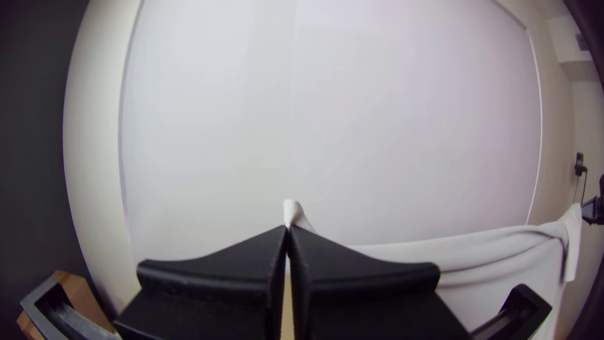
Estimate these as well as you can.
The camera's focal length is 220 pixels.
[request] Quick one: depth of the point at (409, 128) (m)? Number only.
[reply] 0.538
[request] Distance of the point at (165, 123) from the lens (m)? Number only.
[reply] 0.616
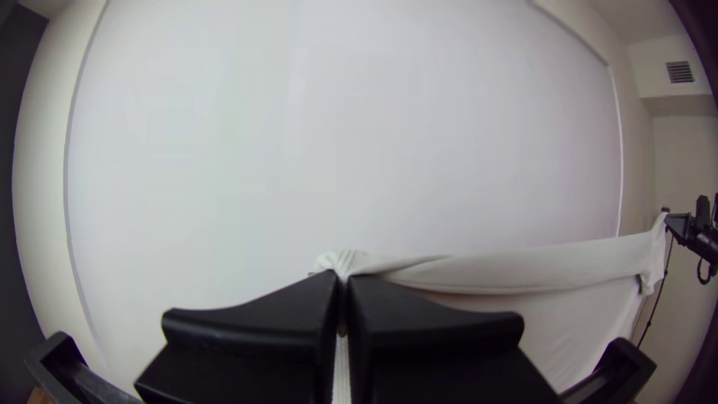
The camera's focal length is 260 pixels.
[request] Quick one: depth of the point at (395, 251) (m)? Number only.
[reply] 0.474
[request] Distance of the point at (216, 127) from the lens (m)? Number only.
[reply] 0.428
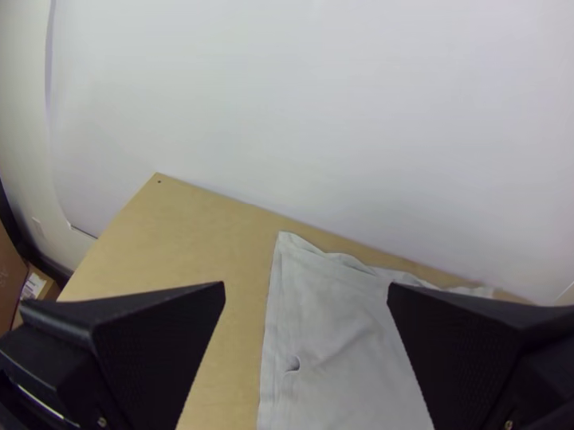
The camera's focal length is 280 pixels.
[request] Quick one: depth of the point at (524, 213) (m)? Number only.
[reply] 0.498
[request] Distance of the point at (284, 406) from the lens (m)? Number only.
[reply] 0.295
